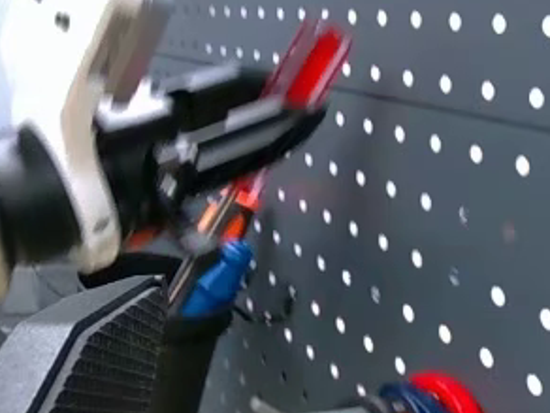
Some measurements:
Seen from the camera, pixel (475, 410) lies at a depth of 256 mm.
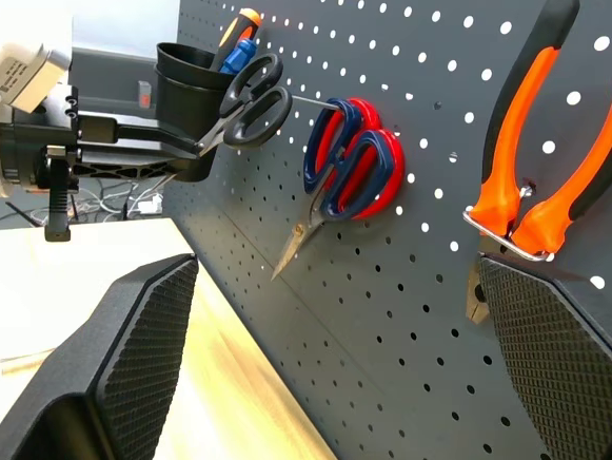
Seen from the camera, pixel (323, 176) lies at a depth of 313 mm.
